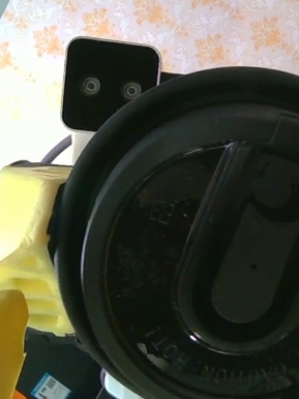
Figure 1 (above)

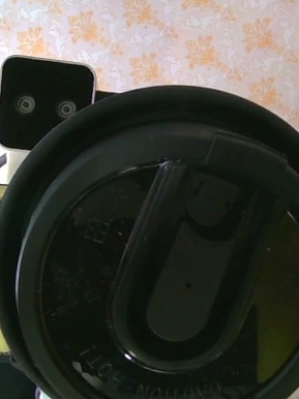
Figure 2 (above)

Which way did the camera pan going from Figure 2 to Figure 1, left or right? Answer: Left.
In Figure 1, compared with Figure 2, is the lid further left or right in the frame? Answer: Right.
